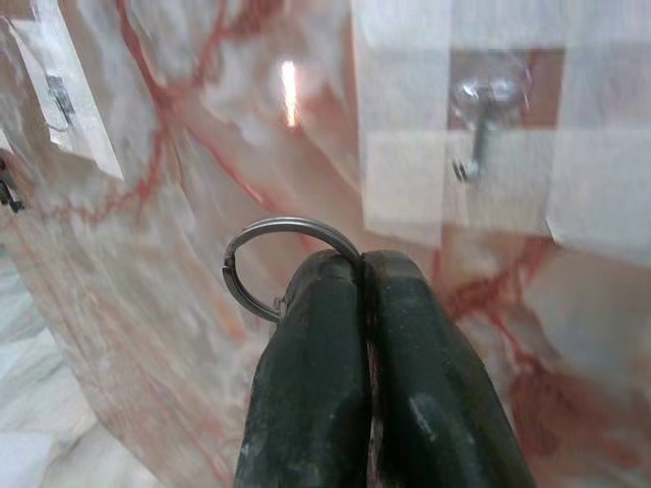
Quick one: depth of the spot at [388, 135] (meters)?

0.156

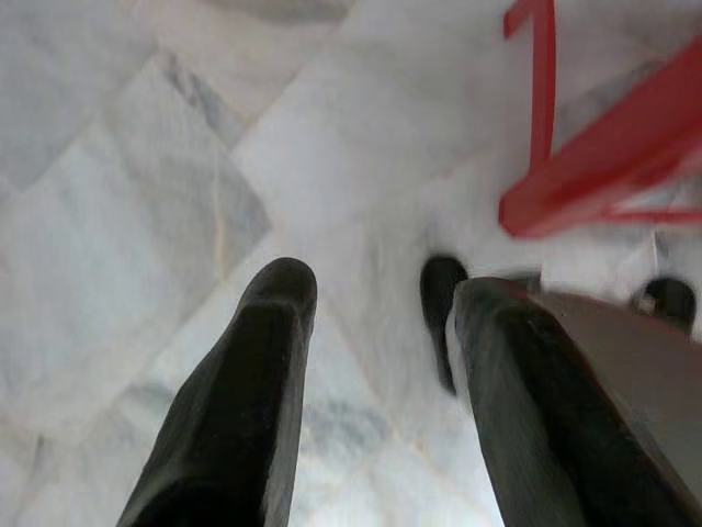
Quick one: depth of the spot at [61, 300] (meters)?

0.633

